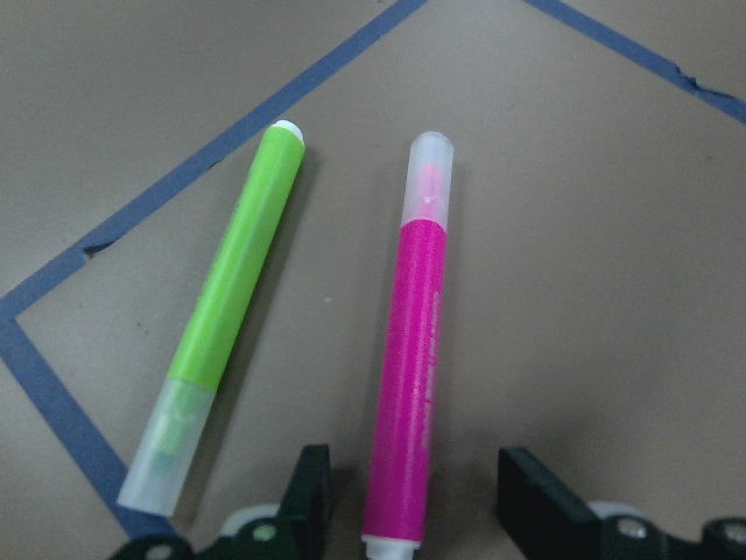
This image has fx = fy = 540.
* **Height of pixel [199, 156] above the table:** 0 millimetres
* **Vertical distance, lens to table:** 164 millimetres
